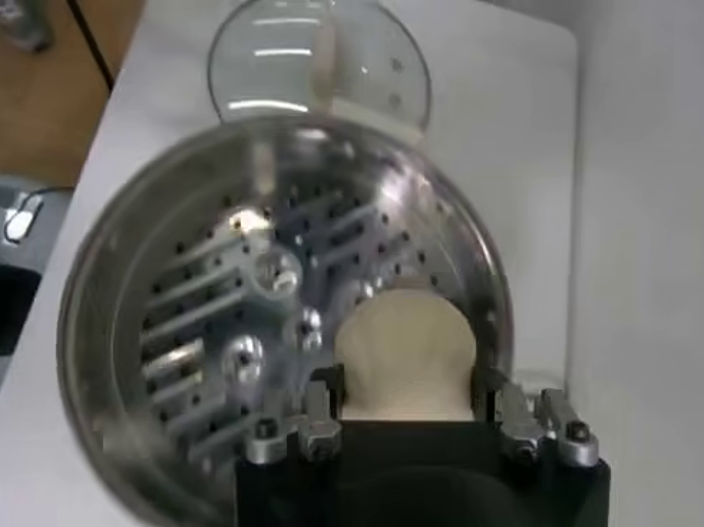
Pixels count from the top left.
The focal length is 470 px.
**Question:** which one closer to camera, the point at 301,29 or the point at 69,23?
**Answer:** The point at 301,29.

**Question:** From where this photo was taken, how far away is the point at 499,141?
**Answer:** 0.644 m.

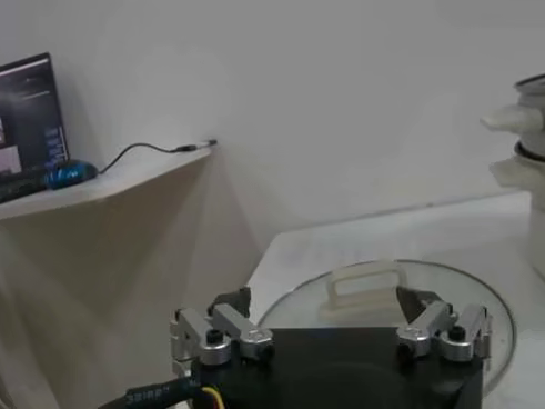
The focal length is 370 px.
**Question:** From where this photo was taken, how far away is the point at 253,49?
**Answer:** 0.707 m.

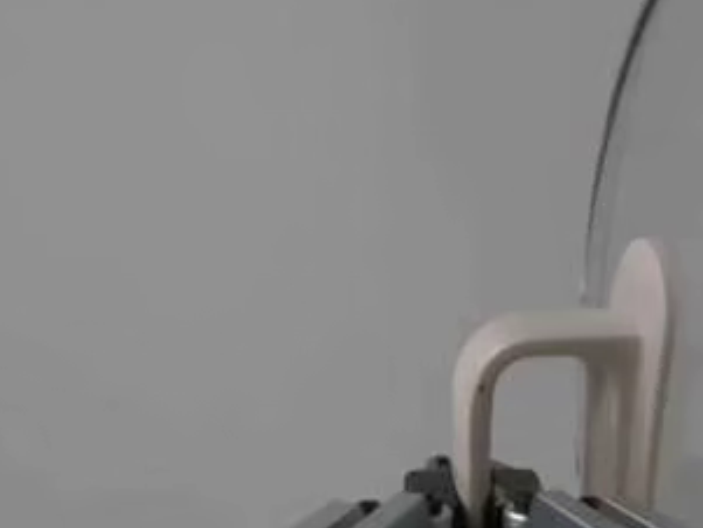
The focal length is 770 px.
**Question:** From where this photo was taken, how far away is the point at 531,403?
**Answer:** 0.603 m.

